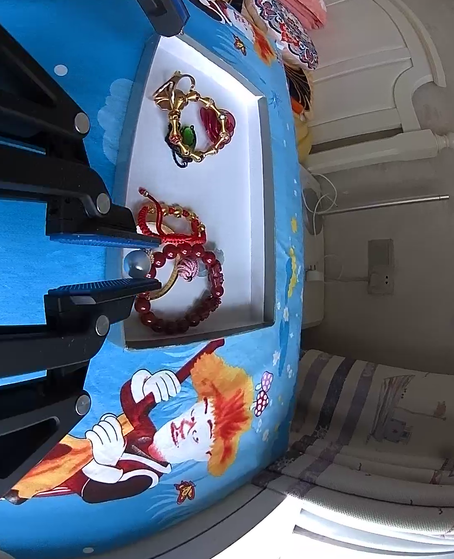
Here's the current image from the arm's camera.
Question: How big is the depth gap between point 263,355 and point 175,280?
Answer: approximately 107 millimetres

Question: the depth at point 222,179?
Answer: approximately 256 millimetres

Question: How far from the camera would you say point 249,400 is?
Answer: approximately 297 millimetres

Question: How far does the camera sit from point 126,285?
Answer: approximately 90 millimetres

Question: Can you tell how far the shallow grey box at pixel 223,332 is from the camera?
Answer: approximately 225 millimetres

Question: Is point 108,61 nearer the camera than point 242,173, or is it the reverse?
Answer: point 108,61

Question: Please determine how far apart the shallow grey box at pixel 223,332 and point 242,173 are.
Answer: approximately 179 millimetres

